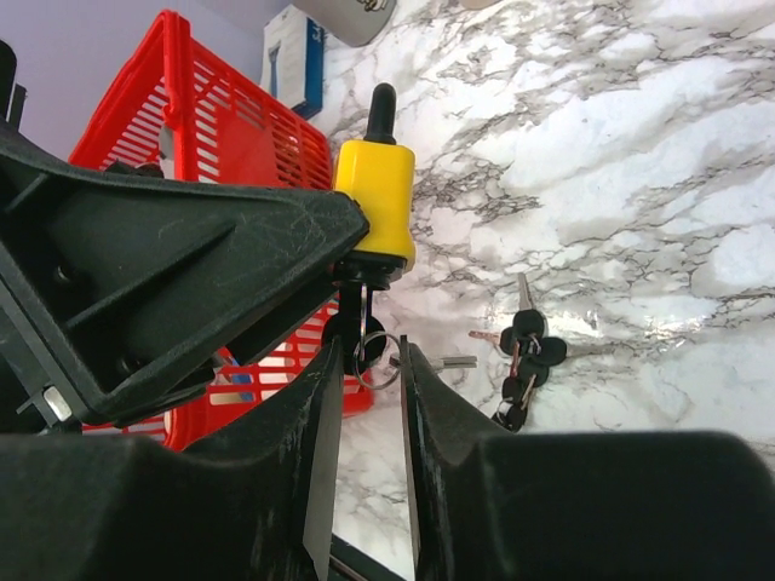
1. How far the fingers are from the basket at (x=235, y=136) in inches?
16.4
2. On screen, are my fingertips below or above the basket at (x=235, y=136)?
below
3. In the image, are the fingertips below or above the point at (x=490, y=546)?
above
